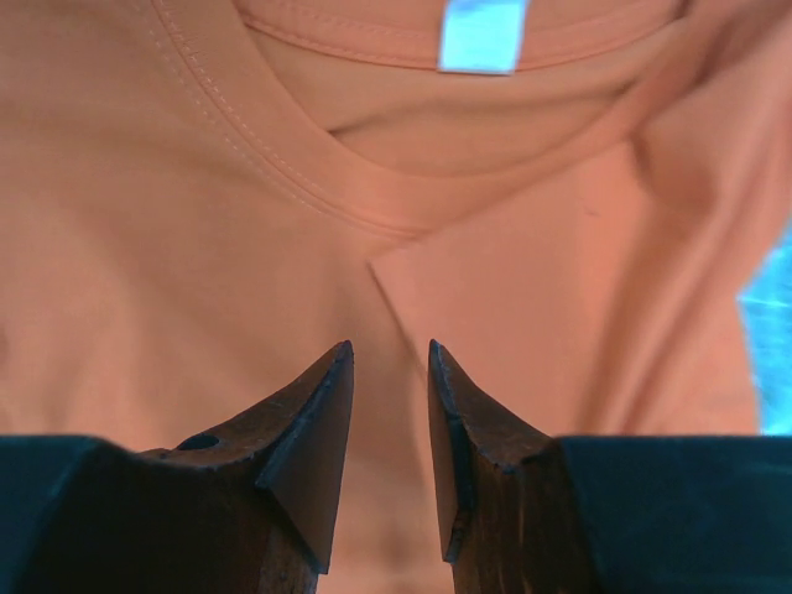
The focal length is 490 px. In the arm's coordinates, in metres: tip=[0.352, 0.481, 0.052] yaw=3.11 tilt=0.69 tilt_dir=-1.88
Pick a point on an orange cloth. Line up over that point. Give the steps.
Orange cloth: pixel (235, 198)
Spot straight below the gripper: (373, 327)
Gap right in the image ≈ -0.044 m
Gap up in the image ≈ 0.047 m
Image right, in the arm's axes = (cos(yaw), sin(yaw)) = (cos(3.11), sin(3.11)) = (-1.000, 0.032)
Image up, in the arm's axes = (-sin(yaw), cos(yaw)) = (-0.032, -1.000)
Move = gap right · image right + gap up · image up = -0.044 · (-1.000, 0.032) + 0.047 · (-0.032, -1.000) = (0.042, -0.048) m
New position = tip + move = (0.352, 0.481) + (0.042, -0.048) = (0.394, 0.433) m
Distance to move = √(0.042² + (-0.048)²) = 0.064 m
Lined up before the move (within 0.02 m)? 0.064 ≥ 0.02, so no
